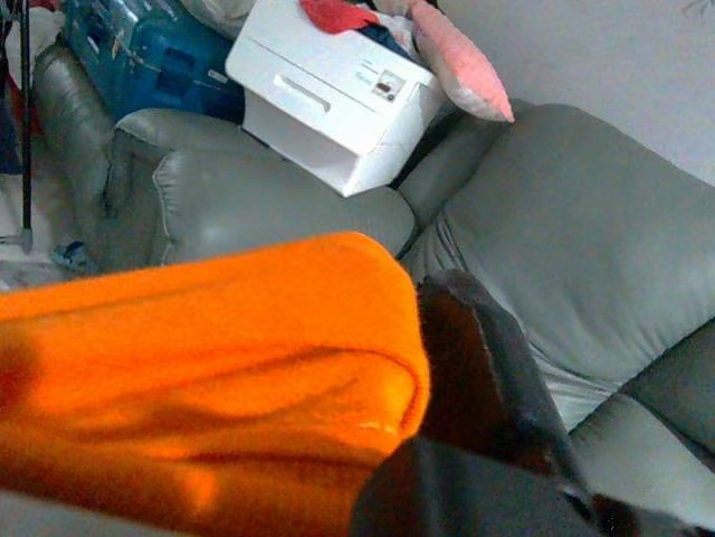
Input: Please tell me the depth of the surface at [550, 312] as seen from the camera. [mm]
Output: approximately 749 mm
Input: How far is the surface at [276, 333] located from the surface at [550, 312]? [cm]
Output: approximately 76.0 cm
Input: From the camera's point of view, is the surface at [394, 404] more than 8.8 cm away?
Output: no
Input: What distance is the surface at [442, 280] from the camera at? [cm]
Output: approximately 8.4 cm
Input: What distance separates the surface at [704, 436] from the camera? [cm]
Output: approximately 66.8 cm
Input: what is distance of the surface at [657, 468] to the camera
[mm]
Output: approximately 683 mm
